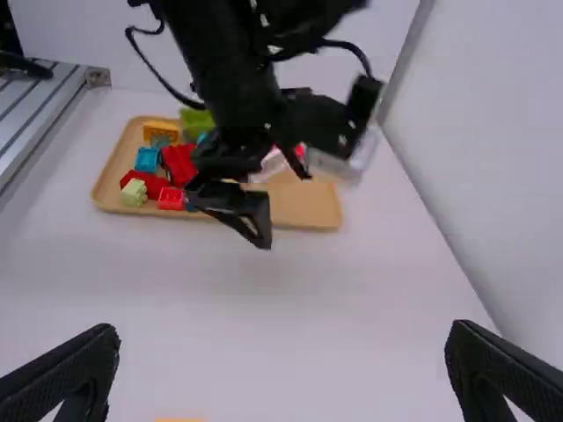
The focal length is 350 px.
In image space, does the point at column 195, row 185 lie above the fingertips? Yes.
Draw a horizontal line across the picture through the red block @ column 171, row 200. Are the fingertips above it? No.
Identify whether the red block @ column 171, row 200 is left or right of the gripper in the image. Left for the red block @ column 171, row 200.
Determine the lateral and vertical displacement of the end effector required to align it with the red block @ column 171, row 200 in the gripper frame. Move 161mm left and 122mm down.
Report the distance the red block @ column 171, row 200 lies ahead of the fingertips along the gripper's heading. Approximately 381mm.
